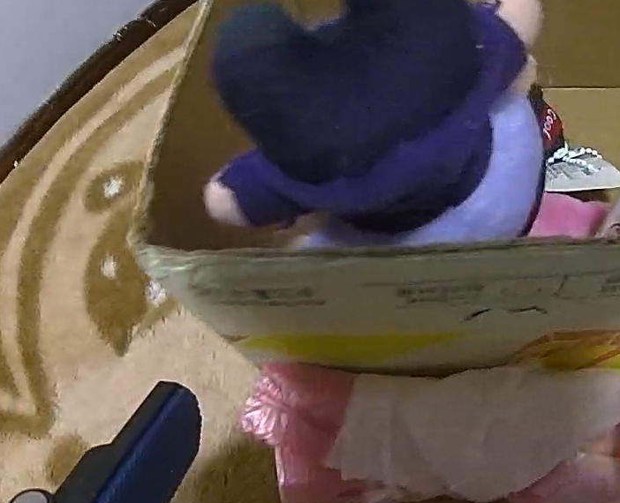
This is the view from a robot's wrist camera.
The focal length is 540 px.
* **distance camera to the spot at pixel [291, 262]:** 9.2 cm
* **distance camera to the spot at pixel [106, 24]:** 104.1 cm
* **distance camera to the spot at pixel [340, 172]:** 8.0 cm
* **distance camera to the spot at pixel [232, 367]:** 20.4 cm
